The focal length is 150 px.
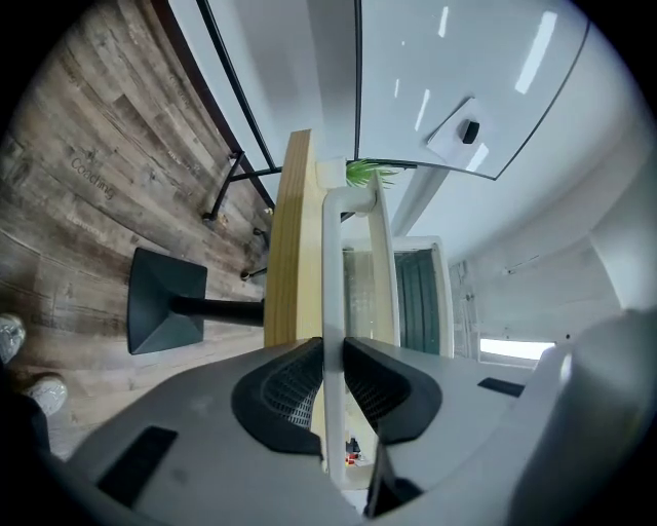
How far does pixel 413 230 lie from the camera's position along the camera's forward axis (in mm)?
1495

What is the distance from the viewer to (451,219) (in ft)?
4.097

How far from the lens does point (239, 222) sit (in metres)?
0.982

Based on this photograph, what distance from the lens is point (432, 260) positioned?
32.1 cm

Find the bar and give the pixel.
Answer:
(331,248)

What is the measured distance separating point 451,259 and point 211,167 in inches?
124.79

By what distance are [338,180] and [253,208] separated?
1.158m

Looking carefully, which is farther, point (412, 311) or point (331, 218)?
point (412, 311)

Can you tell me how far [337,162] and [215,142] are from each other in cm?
99.5

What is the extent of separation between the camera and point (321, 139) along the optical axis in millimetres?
780

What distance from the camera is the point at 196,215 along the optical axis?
621mm

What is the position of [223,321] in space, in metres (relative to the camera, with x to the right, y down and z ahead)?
(-0.353, 0.192, 0.429)

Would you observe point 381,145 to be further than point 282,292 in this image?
Yes

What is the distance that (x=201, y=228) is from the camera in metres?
0.662

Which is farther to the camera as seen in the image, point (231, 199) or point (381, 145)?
point (231, 199)

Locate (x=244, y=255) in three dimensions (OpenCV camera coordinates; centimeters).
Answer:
(-63.5, -5.3, 105.1)

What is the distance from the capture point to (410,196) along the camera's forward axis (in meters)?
1.230

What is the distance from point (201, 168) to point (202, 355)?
990 millimetres
